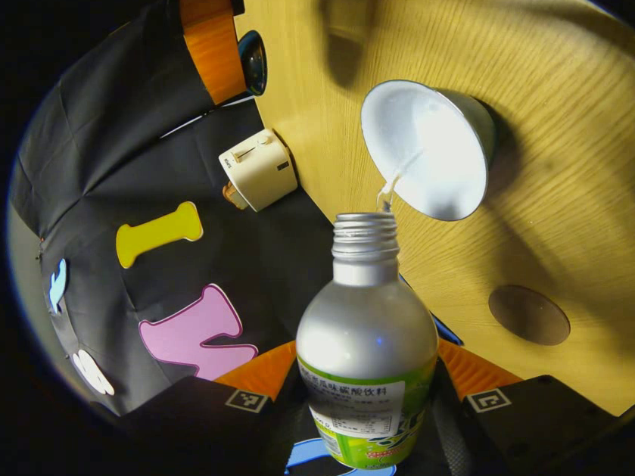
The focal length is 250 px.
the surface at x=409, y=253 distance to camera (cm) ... 36.5
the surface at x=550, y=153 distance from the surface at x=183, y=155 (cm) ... 103.4
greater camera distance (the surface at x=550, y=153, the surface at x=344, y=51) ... surface at x=344, y=51
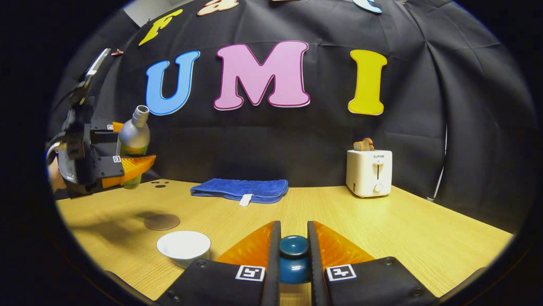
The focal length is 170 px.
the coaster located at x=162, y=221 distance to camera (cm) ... 32.4
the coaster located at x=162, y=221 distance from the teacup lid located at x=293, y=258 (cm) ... 39.2
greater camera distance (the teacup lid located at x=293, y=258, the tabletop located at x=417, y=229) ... tabletop
